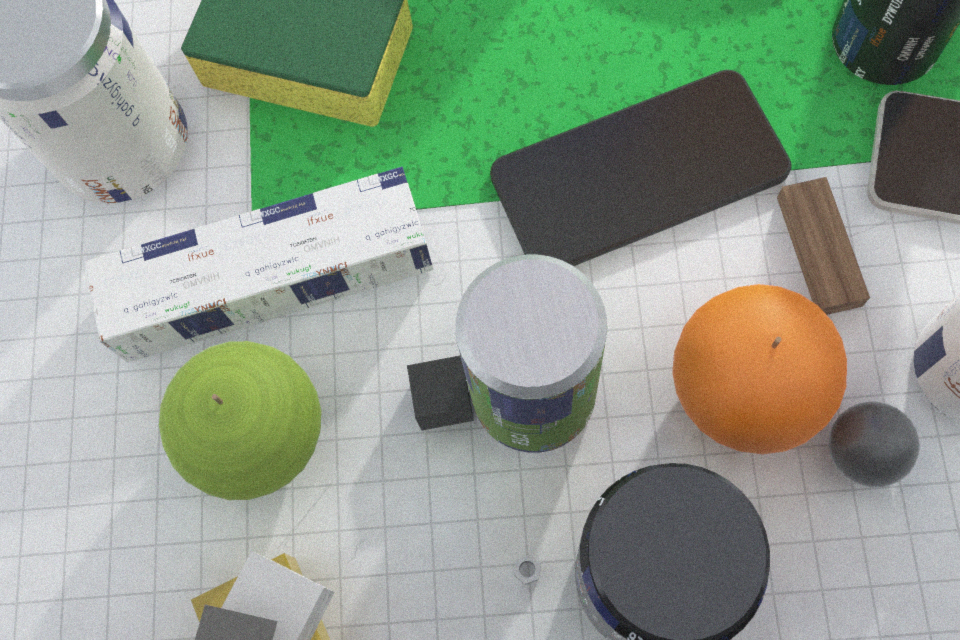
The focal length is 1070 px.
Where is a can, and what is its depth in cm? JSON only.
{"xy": [532, 350], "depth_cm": 45.8}
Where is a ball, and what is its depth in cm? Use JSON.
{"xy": [874, 444], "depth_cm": 51.6}
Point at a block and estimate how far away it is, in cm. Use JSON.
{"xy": [440, 393], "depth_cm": 55.1}
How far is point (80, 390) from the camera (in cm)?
59.3
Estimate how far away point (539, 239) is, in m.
0.595
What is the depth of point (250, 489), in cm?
52.1
